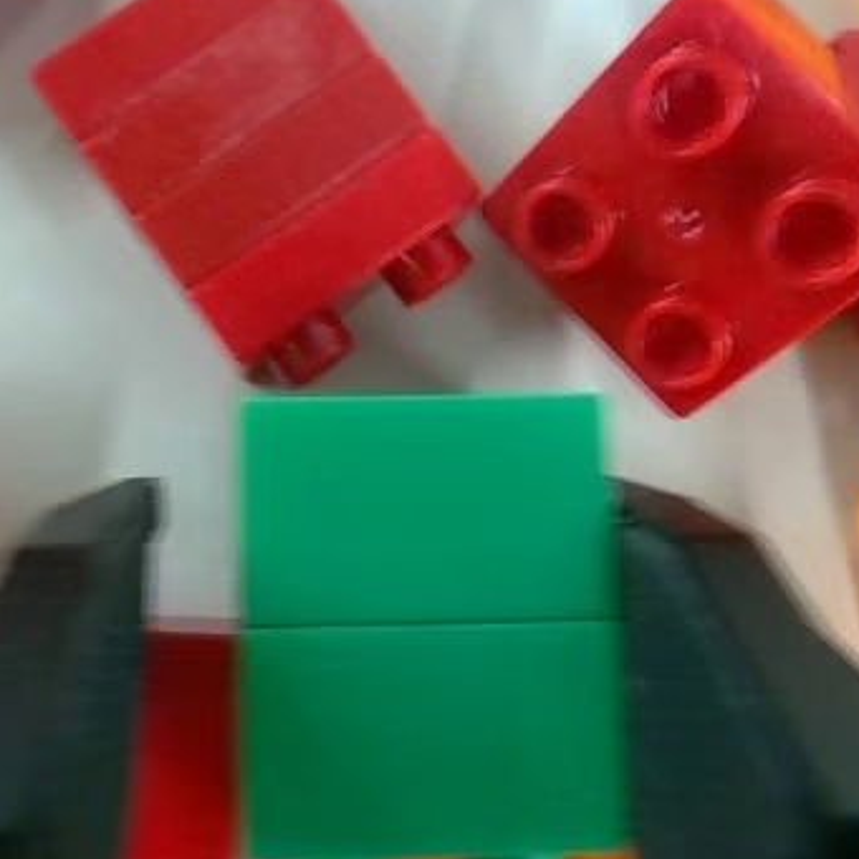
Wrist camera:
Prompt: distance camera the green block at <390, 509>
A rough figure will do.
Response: about 9 cm

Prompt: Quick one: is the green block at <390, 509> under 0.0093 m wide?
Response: no

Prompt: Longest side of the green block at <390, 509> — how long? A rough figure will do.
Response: about 3 cm

